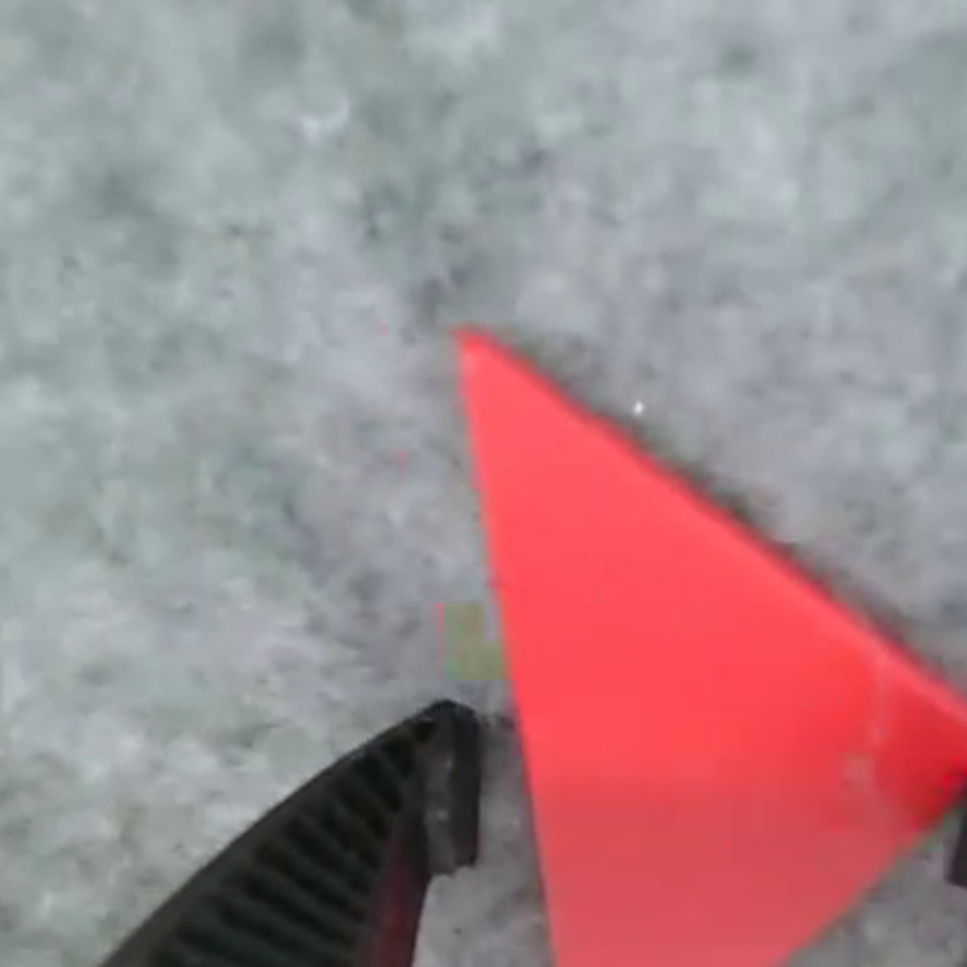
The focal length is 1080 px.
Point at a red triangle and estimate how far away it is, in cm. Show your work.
Position in the image: (738, 755)
Edge pixels: (523, 732), (920, 669)
Apparent size = √((920 - 523)² + (732 - 669)²) = 402 px
Actual size ≈ 3.7 cm
Depth = focal length · actual size / apparent size = 1080 · 3.7 / 402 = 9.9 cm
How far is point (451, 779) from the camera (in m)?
0.10
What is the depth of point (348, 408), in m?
0.09
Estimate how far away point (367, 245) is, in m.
0.09
